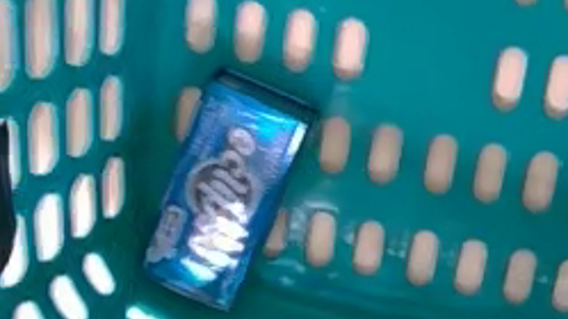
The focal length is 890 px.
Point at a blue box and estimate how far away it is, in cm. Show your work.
Location: (226, 190)
Edge pixels: (177, 293), (268, 86)
Size in the image = sqrt((268 - 177)**2 + (293 - 86)**2) = 226 px
Actual size ~ 8.0 cm
Distance from the camera = focal length * actual size / size in the image = 890 * 8.0 / 226 = 31.5 cm
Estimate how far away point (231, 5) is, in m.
0.310
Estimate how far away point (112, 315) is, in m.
0.300
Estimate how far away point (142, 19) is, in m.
0.301
